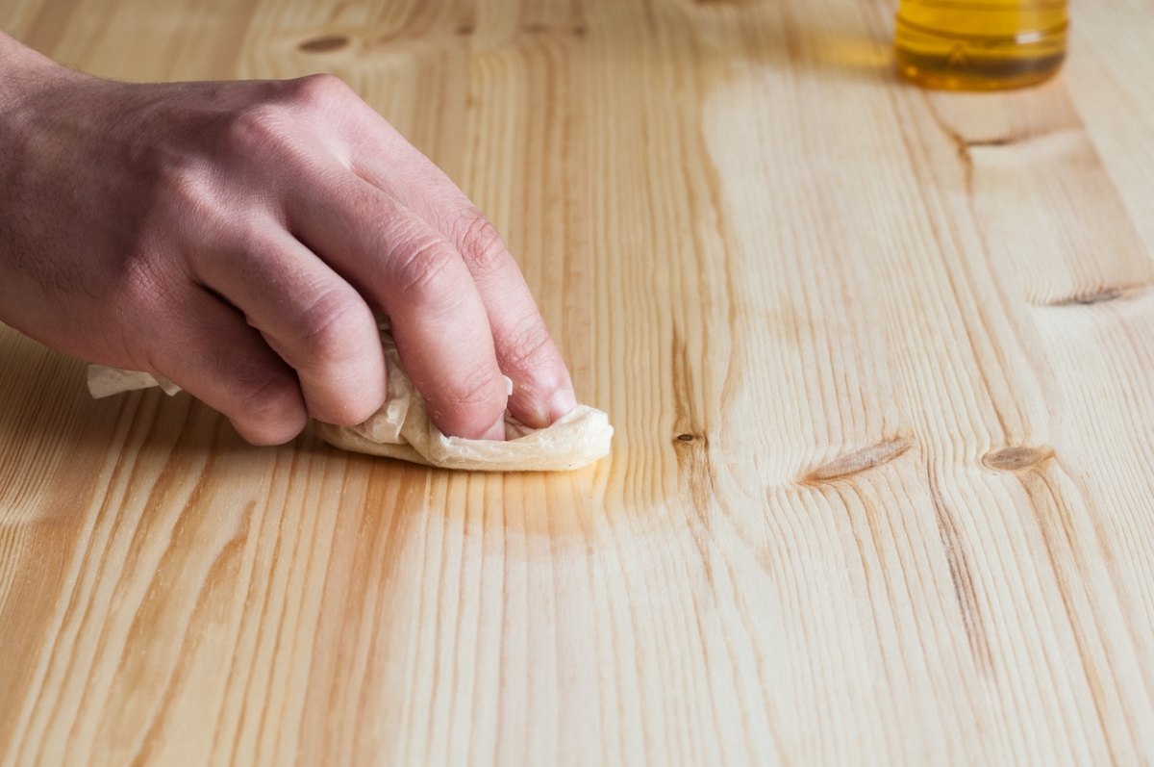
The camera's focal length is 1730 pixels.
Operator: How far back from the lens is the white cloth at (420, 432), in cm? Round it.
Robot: 51
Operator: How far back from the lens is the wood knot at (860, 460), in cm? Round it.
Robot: 52
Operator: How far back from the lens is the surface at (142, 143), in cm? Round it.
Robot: 51
